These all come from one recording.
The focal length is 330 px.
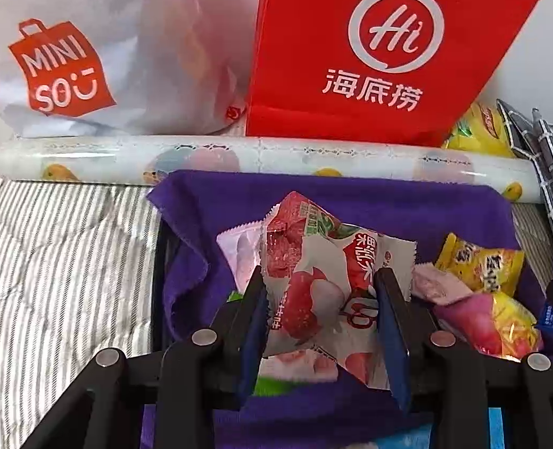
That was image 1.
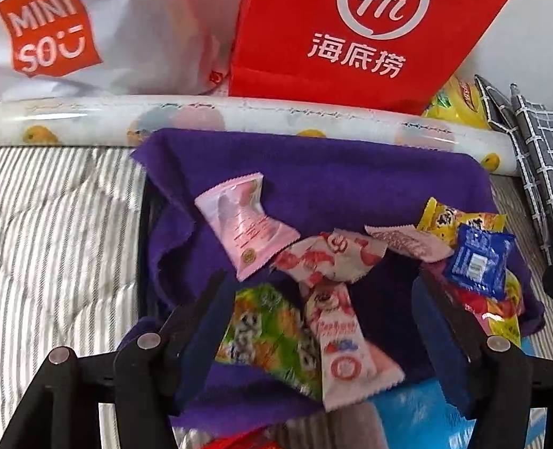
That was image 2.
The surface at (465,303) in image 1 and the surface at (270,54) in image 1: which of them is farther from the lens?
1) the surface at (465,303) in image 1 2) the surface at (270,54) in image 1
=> 2)
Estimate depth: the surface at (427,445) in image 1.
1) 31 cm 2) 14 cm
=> 2)
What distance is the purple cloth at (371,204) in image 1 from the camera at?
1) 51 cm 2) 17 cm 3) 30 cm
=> 3)
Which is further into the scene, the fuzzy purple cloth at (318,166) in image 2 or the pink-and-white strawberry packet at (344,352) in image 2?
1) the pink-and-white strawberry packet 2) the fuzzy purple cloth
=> 2)
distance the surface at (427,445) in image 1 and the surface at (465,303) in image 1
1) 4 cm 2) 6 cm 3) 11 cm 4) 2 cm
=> 3)
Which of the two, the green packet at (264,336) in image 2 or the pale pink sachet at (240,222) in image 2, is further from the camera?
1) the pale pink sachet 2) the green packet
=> 1)
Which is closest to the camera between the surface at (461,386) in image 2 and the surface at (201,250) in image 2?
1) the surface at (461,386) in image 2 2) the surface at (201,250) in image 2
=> 1)
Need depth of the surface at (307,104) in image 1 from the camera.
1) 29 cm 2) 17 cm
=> 1)
